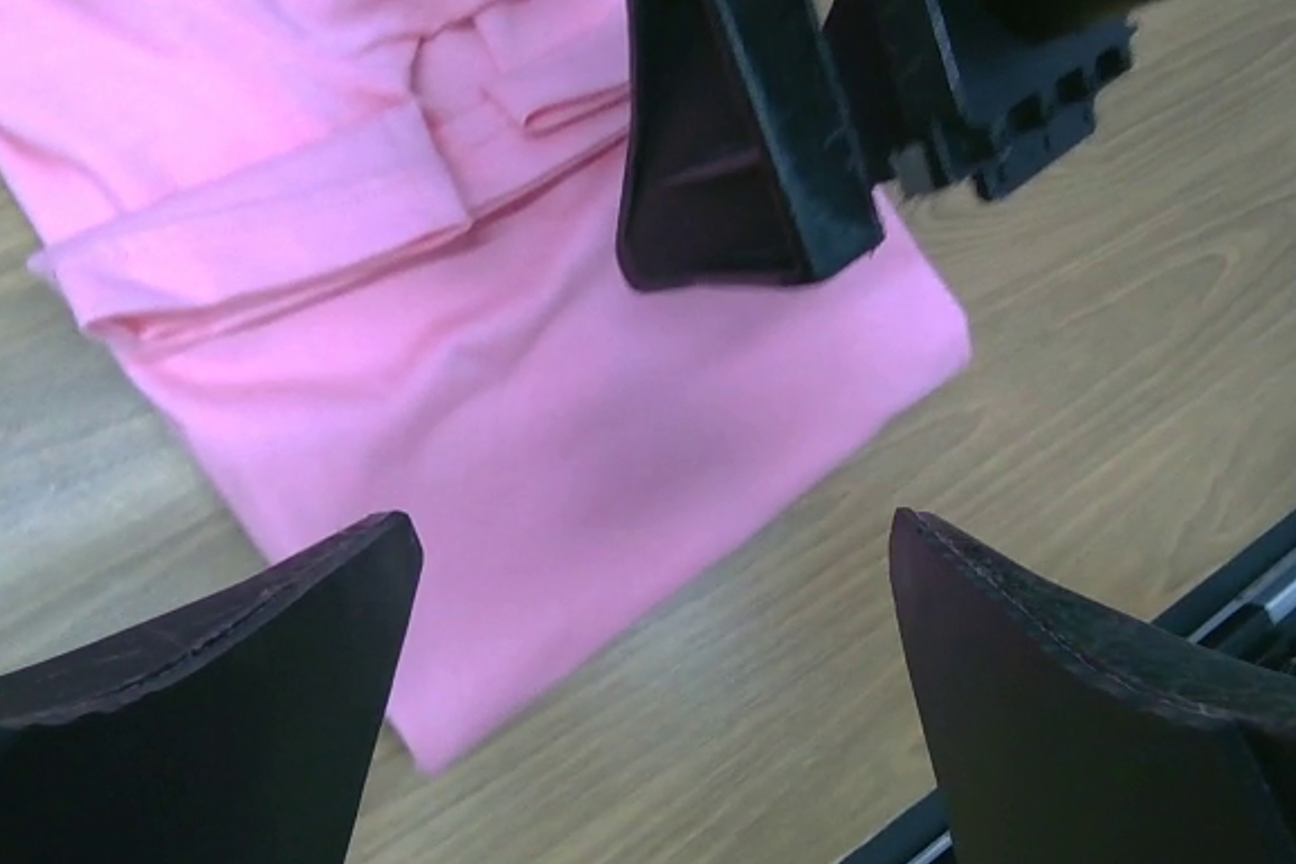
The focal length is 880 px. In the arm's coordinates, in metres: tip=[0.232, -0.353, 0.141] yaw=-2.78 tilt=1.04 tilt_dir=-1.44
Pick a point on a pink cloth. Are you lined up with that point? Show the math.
Pink cloth: pixel (304, 124)
Spot straight below the gripper: (520, 532)
Offset right in the picture ≈ -0.064 m
Offset up in the picture ≈ 0.114 m
Picture right, in the arm's axes = (cos(yaw), sin(yaw)) = (cos(-2.78), sin(-2.78)) = (-0.935, -0.354)
Picture up, in the arm's axes = (-sin(yaw), cos(yaw)) = (0.354, -0.935)
Move = offset right × picture right + offset up × picture up = -0.064 × (-0.935, -0.354) + 0.114 × (0.354, -0.935) = (0.100, -0.084) m
Target = tip + move = (0.232, -0.353) + (0.100, -0.084) = (0.332, -0.437) m
Length of the move = √(0.100² + (-0.084)²) = 0.131 m
Lined up (within 0.02 m)? 0.131 ≥ 0.02, so no
